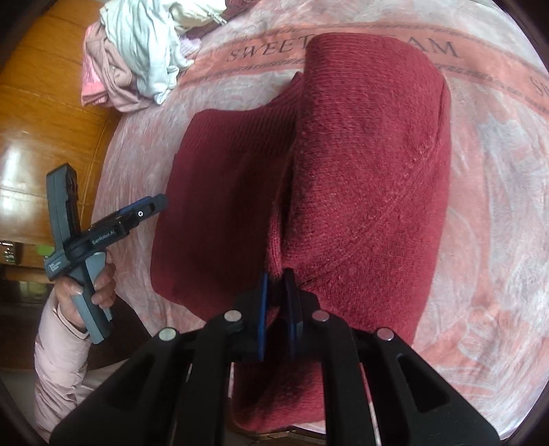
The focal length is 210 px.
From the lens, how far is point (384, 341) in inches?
2.43

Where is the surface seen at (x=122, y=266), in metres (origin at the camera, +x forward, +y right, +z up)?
(0.415, -0.383, -0.102)

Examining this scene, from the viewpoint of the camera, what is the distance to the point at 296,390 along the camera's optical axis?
0.090 metres

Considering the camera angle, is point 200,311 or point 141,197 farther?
point 141,197

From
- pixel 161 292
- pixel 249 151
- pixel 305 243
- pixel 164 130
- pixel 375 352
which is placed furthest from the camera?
pixel 164 130

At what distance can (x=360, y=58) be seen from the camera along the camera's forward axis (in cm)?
8.7

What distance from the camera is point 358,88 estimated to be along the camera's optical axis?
0.093 meters

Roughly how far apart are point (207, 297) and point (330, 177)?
211mm

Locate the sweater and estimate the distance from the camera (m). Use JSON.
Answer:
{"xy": [223, 192], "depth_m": 0.241}

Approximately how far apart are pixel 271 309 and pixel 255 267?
0.108 meters

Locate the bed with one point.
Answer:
(491, 213)

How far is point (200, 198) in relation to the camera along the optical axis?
25.6cm

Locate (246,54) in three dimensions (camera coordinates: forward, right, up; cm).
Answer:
(30.3, -5.7, 32.9)

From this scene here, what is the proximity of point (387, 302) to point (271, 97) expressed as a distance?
281 mm

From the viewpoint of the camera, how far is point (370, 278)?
0.126 metres

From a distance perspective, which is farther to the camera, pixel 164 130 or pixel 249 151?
pixel 164 130

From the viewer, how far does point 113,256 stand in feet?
1.471

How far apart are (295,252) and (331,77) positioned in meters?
0.099

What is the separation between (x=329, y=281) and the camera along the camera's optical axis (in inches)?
4.92
